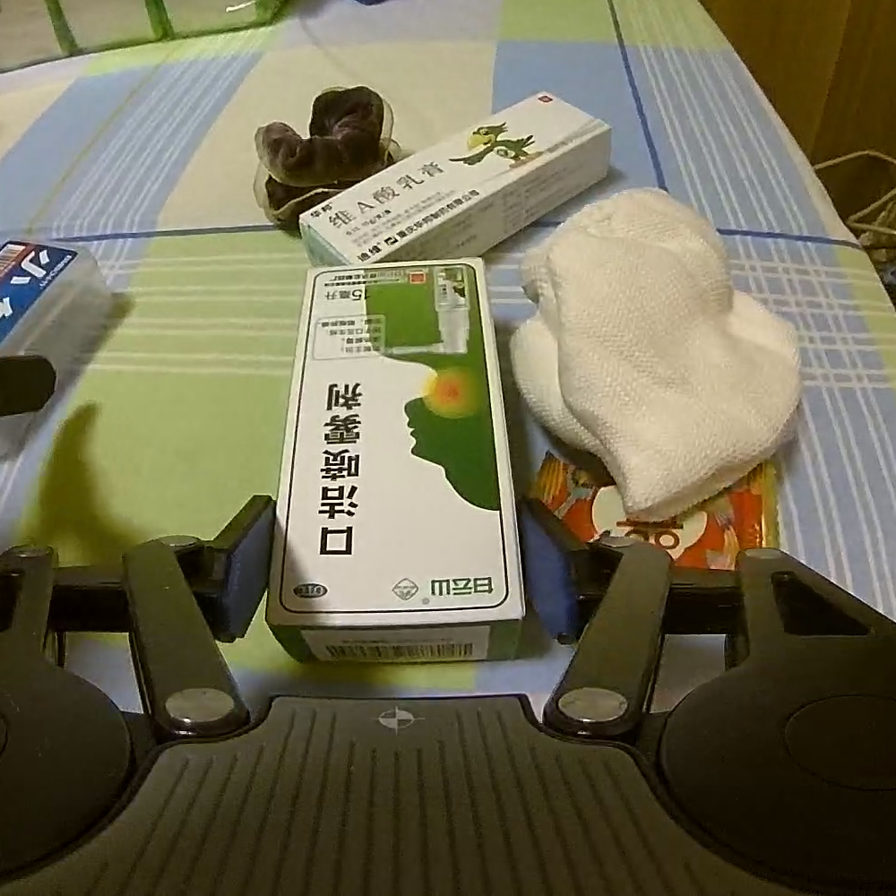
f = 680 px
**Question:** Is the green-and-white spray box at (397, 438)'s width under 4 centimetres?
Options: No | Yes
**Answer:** No

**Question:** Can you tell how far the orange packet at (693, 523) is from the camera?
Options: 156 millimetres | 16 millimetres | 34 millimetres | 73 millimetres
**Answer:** 156 millimetres

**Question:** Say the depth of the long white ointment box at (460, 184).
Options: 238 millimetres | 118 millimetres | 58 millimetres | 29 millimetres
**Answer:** 238 millimetres

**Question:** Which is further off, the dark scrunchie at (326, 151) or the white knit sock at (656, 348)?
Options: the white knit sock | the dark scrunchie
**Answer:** the dark scrunchie

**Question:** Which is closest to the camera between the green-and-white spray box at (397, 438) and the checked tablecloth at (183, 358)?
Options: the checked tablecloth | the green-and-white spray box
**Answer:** the green-and-white spray box

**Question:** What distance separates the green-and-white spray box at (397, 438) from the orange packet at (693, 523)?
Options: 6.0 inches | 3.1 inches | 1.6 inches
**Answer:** 3.1 inches

